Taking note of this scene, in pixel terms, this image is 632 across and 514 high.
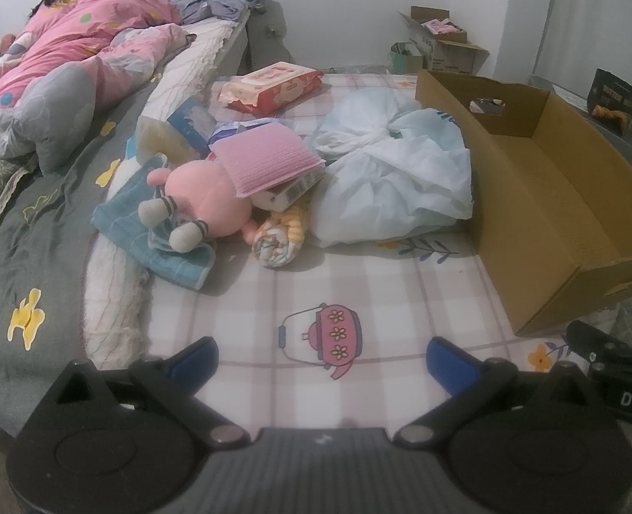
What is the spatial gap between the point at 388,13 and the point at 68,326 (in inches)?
85.92

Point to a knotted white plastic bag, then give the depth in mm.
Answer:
(393, 177), 304 mm

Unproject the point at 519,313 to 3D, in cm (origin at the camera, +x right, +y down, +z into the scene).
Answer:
(20.1, 5.5, 26.9)

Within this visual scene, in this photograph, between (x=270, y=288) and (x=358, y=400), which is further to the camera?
(x=270, y=288)

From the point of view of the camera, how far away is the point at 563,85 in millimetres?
1132

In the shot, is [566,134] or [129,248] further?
[566,134]

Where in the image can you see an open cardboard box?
(548, 212)

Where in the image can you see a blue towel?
(160, 247)

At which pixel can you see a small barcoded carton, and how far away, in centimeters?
(292, 193), 31.9 centimeters

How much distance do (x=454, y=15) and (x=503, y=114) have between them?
1715 mm

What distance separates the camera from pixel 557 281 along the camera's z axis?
8.27 inches

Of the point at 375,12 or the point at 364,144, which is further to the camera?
the point at 375,12

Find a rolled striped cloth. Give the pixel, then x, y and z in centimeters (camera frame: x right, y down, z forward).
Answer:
(279, 238), at (-3.6, -1.8, 31.1)

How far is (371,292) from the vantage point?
0.32 meters

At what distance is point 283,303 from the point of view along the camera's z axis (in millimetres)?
312

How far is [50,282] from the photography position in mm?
250

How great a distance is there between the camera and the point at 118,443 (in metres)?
0.05

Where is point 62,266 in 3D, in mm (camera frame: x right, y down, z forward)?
(-267, 8, 263)

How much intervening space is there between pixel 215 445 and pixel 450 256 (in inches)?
13.25

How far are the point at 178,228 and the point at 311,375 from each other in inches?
7.15

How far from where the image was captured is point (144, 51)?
670mm

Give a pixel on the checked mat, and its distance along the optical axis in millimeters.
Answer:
(302, 290), 322 millimeters

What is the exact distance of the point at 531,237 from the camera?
9.51 inches
